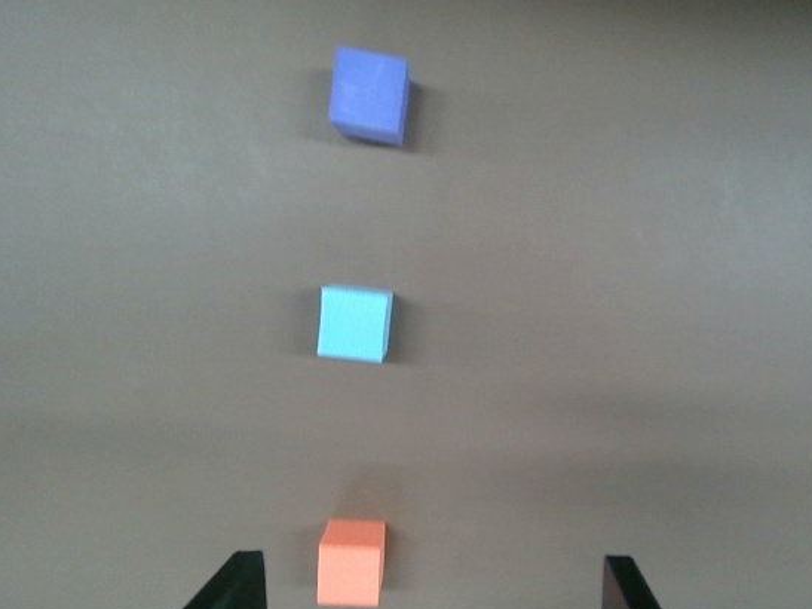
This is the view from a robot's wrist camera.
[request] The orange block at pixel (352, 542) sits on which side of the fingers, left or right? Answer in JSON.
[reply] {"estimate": "left"}
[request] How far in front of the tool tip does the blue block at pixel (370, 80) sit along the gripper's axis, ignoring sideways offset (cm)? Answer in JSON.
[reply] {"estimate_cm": 35.4}
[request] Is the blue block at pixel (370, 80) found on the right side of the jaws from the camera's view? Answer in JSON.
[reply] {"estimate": false}
